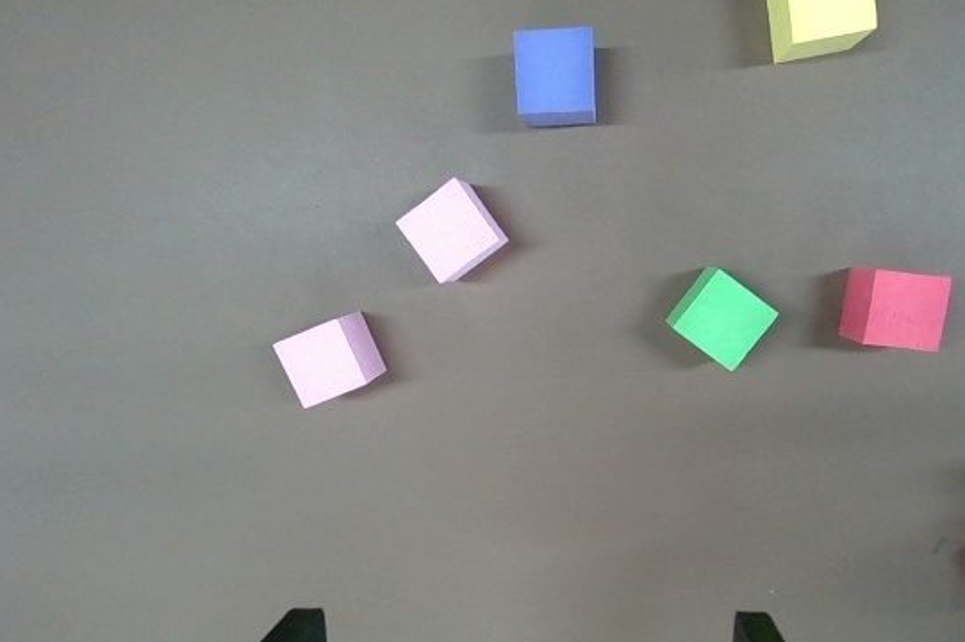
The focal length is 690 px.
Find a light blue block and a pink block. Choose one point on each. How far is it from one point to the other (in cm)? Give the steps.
Light blue block: pixel (557, 54), depth ≈ 51.9 cm
Pink block: pixel (450, 230), depth ≈ 54.9 cm
Gap in the image plane ≈ 15.3 cm
Depth gap = 54.9 − 51.9 = 3.0 cm
Straight-line distance = √(gap in the image plane² + depth gap²) = √(15.3² + 3.0²) = 15.6 cm
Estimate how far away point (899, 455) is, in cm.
63.8
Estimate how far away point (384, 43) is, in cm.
57.9
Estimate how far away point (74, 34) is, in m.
0.586
